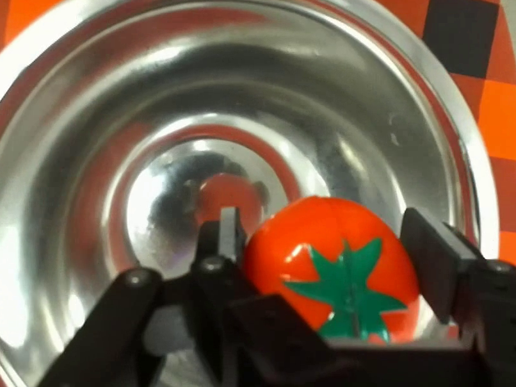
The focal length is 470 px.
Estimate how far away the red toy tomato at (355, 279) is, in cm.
14.3
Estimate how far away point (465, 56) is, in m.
0.247
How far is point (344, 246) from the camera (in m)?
0.144
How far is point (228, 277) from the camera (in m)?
0.119
